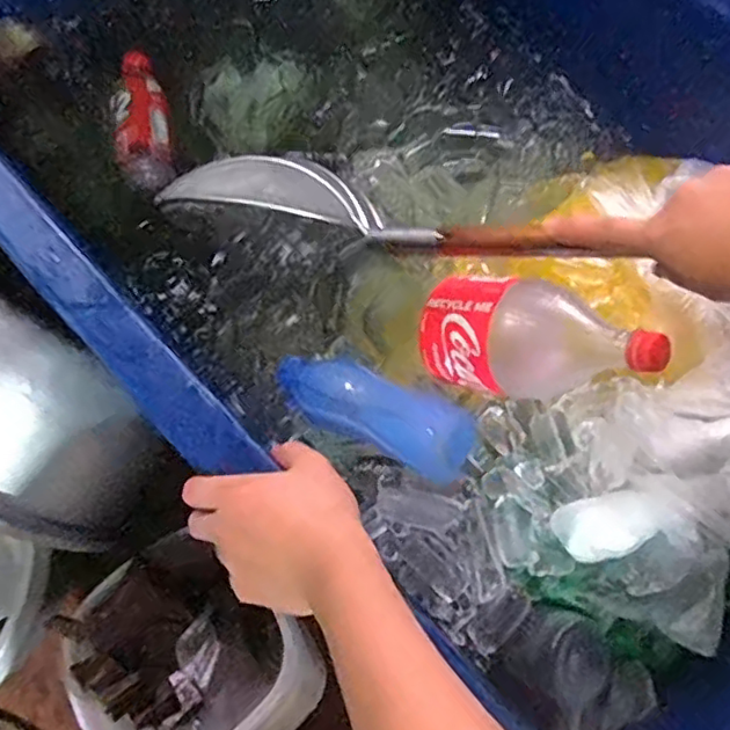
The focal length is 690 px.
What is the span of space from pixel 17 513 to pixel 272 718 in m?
0.332

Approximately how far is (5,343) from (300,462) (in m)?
0.321

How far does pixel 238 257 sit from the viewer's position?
2.368ft

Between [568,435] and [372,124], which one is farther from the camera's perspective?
[372,124]

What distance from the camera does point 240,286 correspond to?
0.714 meters

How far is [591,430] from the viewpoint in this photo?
62.3 cm

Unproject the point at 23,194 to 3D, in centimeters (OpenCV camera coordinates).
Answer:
(-26.7, -13.4, 54.1)

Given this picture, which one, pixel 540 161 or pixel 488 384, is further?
pixel 540 161

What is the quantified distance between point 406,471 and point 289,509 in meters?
0.216

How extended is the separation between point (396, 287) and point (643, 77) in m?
0.316

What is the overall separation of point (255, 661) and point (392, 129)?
23.45 inches

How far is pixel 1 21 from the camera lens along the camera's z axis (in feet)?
2.470

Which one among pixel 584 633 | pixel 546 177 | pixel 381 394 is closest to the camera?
pixel 584 633

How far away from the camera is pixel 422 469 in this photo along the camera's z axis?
2.064ft

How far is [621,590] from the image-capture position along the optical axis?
554 mm

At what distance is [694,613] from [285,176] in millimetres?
497

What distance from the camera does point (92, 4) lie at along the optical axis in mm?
778

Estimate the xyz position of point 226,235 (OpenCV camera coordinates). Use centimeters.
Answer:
(-14.5, -13.6, 72.7)

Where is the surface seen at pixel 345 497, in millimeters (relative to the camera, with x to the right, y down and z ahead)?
(-13, 87, 456)

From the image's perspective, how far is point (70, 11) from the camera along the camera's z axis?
2.530ft

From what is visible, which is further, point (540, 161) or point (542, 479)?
point (540, 161)

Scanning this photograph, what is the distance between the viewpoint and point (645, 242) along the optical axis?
408mm

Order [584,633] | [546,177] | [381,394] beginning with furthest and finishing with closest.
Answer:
[546,177], [381,394], [584,633]
